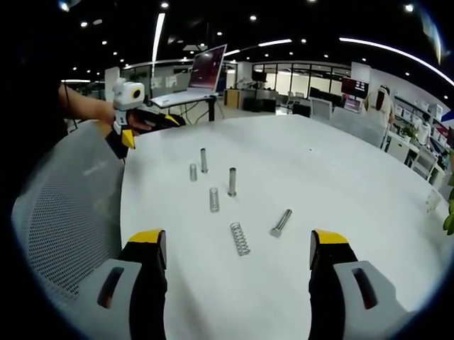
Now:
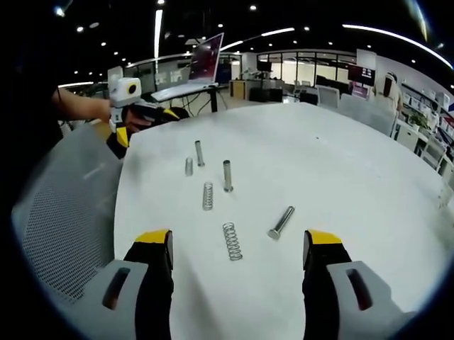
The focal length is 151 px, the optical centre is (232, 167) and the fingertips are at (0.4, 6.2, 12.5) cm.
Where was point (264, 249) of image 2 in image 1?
[268, 246]
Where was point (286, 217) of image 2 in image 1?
[285, 218]
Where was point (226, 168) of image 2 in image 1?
[232, 175]
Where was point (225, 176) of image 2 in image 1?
[230, 182]
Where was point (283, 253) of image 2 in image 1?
[284, 249]
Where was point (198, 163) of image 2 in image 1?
[201, 169]
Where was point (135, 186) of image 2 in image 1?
[139, 188]
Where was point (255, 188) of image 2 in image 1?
[256, 193]
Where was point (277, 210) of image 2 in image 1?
[276, 212]
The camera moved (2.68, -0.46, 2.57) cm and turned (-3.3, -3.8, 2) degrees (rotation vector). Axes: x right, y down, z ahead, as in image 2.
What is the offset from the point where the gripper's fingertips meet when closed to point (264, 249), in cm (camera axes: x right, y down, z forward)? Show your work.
In image 1: (268, 246)
Lens distortion: significant, but it mostly cancels in the depth
Without the rotation = (268, 246) rotated by (3.3, 3.8, -2) degrees = (280, 235)
Disparity in x = 280 - 264 = 16 px
Pixels from centre = 280 - 232 = 48 px
Depth = (focal length * move right - pixels from centre * move ahead) / disparity = (151 * 2.68 - 48 * 2.57) / 16 = (404.68 - 123.36) / 16 = 281.32 / 16 = 17.6 cm
Right of the camera: about 4.3 cm
Down from the camera: about 11.0 cm
Offset = (right, down, depth) - fingertips = (4.3, 11.0, 17.6) - (0.4, 6.2, 12.5) = (3.9, 4.8, 5.1) cm
Between the fingers? no
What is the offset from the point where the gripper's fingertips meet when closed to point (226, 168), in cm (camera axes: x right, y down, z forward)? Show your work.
In image 1: (232, 175)
Lens distortion: small
Without the rotation = (232, 175) rotated by (3.3, 3.8, -2) degrees = (242, 166)
Disparity in x = 242 - 226 = 16 px
Pixels from centre = 242 - 232 = 10 px
Depth = (focal length * move right - pixels from centre * move ahead) / disparity = (151 * 2.68 - 10 * 2.57) / 16 = (404.68 - 25.7) / 16 = 378.98 / 16 = 23.7 cm
Right of the camera = (x - centre x) * depth / focal length = (226 - 232) * 23.7 / 151 = -0.9 cm
Down from the camera = (y - centre y) * depth / focal length = (168 - 167) * 23.7 / 151 = 0.2 cm
Offset = (right, down, depth) - fingertips = (-0.9, 0.2, 23.7) - (0.4, 6.2, 12.5) = (-1.3, -6.0, 11.2) cm
Between the fingers? no
